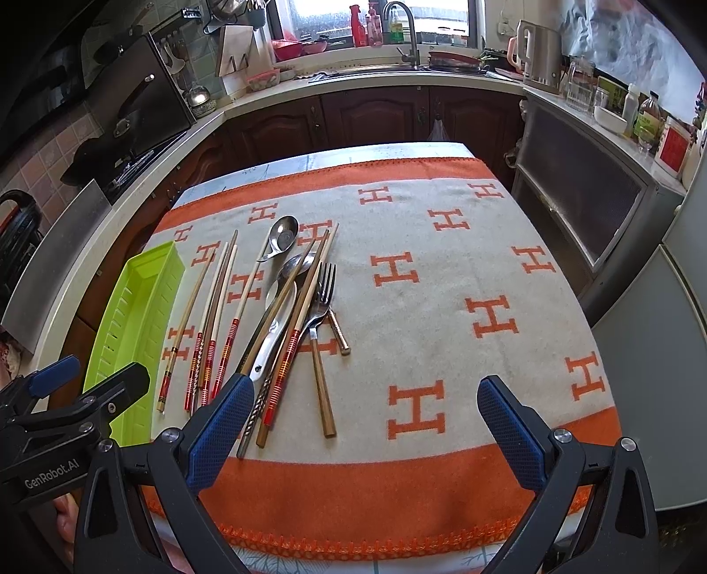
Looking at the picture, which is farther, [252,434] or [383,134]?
[383,134]

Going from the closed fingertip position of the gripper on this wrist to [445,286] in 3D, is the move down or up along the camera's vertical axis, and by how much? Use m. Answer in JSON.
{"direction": "up", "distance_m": 0.055}

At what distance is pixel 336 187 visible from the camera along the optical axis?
40.7 cm

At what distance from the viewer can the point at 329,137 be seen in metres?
0.83

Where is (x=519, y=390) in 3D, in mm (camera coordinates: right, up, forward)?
(135, -76, 202)

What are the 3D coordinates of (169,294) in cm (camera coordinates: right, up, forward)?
(-26.6, 1.3, 29.8)

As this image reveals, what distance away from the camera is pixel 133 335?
0.28 m

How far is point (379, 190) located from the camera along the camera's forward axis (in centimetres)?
38.8

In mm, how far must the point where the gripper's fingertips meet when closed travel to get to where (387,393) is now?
99

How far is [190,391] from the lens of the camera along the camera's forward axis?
0.23m

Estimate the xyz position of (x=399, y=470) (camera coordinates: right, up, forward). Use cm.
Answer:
(2.6, -12.9, 18.1)

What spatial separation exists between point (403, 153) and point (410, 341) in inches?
15.72

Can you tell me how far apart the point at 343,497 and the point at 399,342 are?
0.14m

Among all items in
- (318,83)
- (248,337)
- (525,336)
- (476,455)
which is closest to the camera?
(476,455)

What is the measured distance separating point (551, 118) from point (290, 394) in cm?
100.4

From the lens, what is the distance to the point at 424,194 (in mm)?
372

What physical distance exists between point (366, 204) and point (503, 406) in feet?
1.12

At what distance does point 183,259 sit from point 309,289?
257 mm

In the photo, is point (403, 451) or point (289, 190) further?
point (289, 190)

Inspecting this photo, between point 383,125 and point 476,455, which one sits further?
point 383,125

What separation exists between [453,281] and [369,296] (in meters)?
0.09

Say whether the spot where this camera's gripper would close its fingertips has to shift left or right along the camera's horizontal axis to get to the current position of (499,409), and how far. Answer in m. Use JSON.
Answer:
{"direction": "right", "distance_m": 0.049}

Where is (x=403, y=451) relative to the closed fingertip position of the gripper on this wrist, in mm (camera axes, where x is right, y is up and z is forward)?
(28, -79, 60)

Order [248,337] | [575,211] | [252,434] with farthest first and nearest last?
[575,211] > [248,337] > [252,434]

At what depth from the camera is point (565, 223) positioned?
629mm

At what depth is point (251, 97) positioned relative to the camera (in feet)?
2.51

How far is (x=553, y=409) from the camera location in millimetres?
188
